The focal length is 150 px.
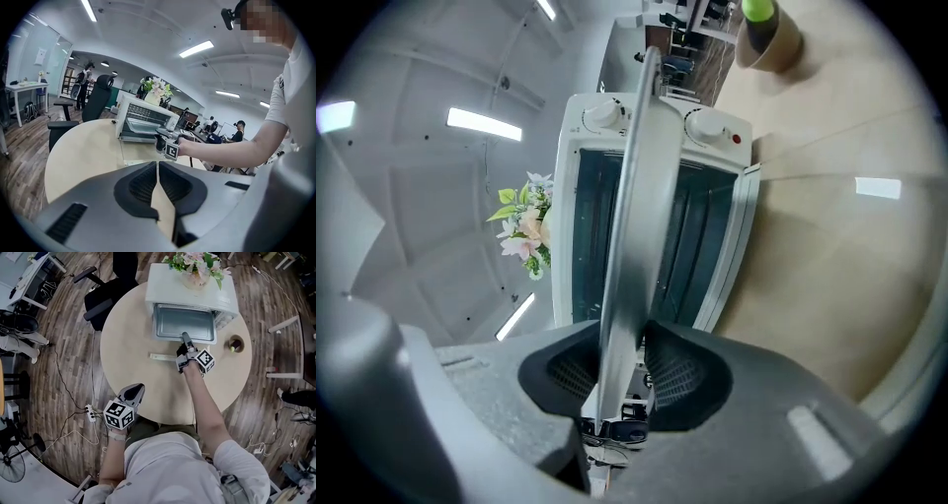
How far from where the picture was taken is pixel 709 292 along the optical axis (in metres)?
0.200

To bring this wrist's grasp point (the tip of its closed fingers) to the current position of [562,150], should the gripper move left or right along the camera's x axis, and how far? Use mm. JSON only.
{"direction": "left", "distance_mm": 78}

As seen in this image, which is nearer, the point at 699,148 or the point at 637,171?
the point at 637,171

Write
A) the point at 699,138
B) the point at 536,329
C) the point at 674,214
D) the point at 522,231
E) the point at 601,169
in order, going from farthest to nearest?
the point at 536,329 > the point at 674,214 > the point at 522,231 > the point at 601,169 > the point at 699,138

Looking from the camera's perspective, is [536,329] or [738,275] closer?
[738,275]

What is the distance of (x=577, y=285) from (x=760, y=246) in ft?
0.905

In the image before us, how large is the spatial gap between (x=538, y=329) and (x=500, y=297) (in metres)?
1.405

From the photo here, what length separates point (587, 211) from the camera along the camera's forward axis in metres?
0.228

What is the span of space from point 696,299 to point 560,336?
0.775 feet

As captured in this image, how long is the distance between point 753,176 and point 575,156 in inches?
8.90

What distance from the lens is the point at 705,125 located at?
13.6 cm

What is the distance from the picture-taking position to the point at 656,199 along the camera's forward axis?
0.061 metres

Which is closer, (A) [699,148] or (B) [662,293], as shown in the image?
(A) [699,148]

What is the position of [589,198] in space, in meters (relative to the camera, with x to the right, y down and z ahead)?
(-0.062, -0.080, 0.224)

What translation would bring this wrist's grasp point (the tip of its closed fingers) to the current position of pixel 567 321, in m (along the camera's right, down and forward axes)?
(-0.100, 0.075, 0.131)

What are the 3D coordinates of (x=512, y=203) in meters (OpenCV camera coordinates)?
(-0.228, -0.091, 0.247)

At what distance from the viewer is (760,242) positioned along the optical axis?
0.148 metres

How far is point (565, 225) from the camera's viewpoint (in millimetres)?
194

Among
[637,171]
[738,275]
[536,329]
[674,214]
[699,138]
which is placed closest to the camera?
[637,171]

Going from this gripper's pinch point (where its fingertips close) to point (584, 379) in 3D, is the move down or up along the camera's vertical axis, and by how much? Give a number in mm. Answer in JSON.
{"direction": "down", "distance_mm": 23}

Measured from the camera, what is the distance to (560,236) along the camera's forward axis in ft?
0.639

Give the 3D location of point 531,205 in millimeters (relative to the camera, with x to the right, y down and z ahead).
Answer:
(-204, -91, 274)

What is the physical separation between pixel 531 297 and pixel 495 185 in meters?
2.406

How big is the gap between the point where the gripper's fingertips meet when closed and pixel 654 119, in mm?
124

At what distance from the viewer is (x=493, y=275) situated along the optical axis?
2508 mm

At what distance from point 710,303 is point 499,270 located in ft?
12.734

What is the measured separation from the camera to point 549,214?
0.932ft
